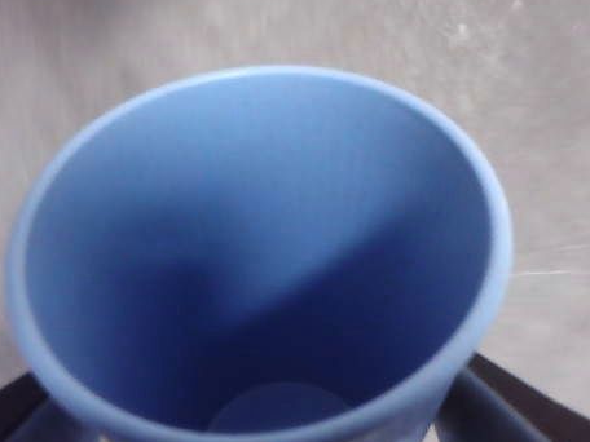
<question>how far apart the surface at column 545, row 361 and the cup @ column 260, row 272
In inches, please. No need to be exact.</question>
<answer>15</answer>
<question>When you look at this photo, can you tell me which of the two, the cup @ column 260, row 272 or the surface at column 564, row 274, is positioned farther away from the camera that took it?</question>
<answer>surface at column 564, row 274</answer>
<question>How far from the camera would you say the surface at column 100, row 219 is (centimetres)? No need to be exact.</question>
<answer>10</answer>
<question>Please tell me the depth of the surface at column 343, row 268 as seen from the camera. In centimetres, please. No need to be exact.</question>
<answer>13</answer>
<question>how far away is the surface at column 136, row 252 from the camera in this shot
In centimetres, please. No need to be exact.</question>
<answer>12</answer>
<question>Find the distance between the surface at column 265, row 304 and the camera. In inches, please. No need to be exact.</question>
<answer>6</answer>
